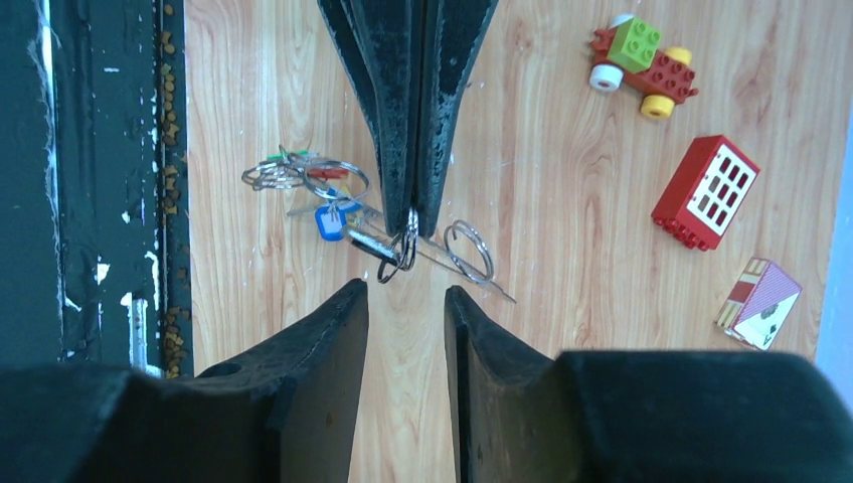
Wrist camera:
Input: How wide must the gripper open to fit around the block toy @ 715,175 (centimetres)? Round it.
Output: 7 centimetres
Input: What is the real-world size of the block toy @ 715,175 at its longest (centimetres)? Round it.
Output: 11 centimetres
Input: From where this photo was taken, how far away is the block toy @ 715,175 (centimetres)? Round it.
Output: 42 centimetres
